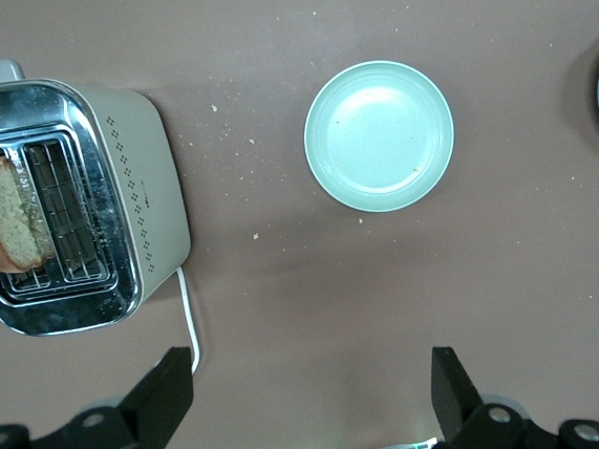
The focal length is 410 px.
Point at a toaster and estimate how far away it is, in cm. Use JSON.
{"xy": [87, 147], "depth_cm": 37.7}
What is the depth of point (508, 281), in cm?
61.4
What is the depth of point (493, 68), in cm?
55.1
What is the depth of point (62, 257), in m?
0.40
